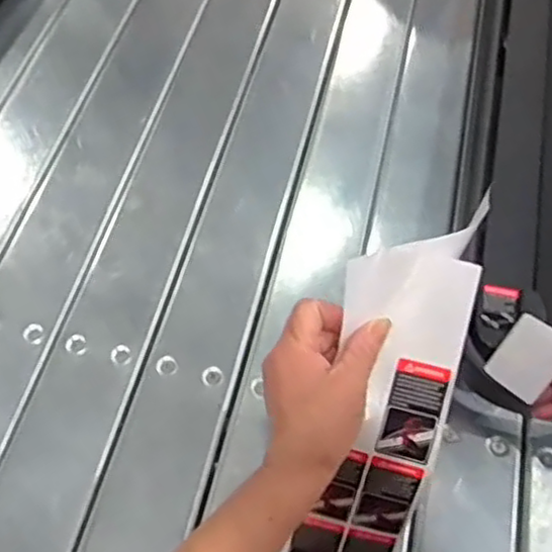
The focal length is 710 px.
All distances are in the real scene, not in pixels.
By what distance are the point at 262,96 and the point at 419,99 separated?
0.750ft

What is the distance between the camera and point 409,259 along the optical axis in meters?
0.44

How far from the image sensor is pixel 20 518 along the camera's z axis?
25.99 inches

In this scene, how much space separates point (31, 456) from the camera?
691 mm

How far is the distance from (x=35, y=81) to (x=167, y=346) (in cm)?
50.1

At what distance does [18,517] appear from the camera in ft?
2.17

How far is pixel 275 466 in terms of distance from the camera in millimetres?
390

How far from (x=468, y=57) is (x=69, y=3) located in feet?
2.01

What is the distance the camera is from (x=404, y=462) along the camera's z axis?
45.3 cm

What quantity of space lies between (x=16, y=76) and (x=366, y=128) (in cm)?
50.1

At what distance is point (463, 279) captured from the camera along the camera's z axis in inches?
17.79

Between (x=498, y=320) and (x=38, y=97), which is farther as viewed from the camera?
(x=38, y=97)

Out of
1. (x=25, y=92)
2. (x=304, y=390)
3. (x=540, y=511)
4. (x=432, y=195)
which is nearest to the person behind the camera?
(x=304, y=390)

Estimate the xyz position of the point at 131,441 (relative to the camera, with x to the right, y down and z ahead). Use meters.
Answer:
(-0.139, 0.159, 0.669)

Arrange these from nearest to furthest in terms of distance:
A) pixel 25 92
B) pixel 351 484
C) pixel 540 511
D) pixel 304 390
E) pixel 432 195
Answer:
pixel 304 390, pixel 351 484, pixel 540 511, pixel 432 195, pixel 25 92

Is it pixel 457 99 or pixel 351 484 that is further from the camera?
pixel 457 99

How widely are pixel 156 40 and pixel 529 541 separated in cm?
82.6

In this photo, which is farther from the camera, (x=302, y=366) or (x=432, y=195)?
(x=432, y=195)

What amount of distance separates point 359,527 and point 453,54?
0.78 metres

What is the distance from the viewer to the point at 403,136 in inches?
37.13

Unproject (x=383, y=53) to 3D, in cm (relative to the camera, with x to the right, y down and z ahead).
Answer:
(16.3, -33.8, 110.0)

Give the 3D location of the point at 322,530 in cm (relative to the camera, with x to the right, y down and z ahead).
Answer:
(3.3, 18.2, 49.5)

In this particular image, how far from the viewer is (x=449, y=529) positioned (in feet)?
2.18
